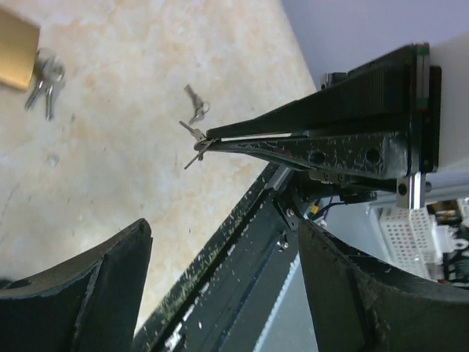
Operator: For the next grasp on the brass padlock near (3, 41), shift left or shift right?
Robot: left
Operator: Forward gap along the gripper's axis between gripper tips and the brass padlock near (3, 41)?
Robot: 5.4 inches
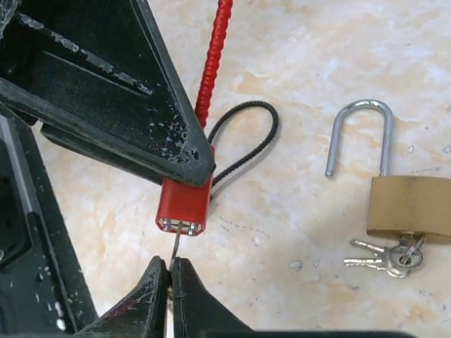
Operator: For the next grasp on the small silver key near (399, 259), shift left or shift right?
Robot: right
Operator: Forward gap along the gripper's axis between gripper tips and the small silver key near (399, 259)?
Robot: 2.4 inches
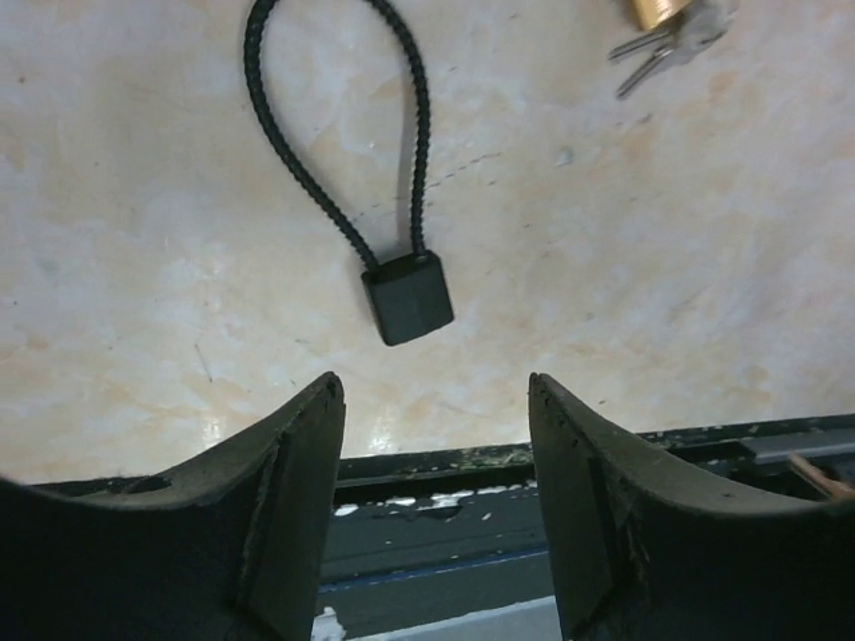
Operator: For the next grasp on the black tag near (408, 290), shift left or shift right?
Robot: left
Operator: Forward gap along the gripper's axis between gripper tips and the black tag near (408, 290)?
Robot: 2.6 inches
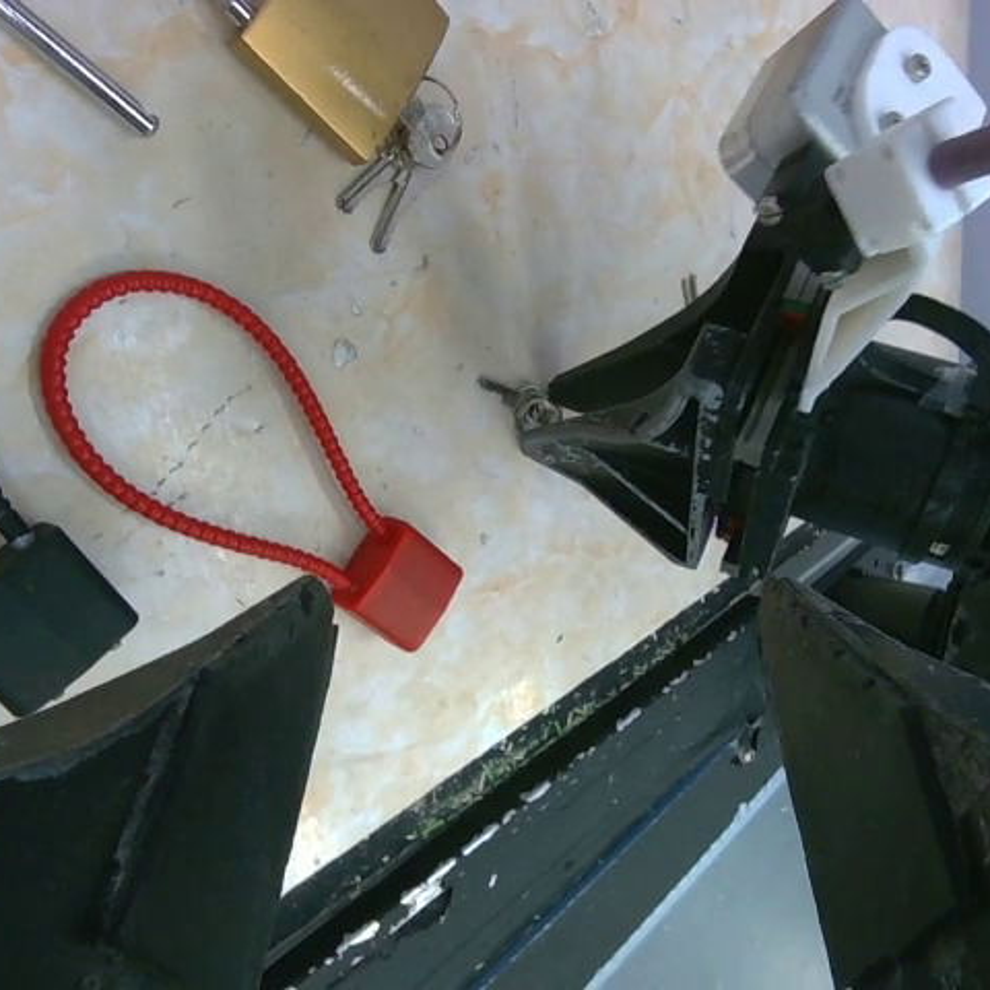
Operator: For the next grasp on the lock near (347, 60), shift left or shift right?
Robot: left
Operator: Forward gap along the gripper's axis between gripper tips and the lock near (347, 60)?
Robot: 5.9 inches
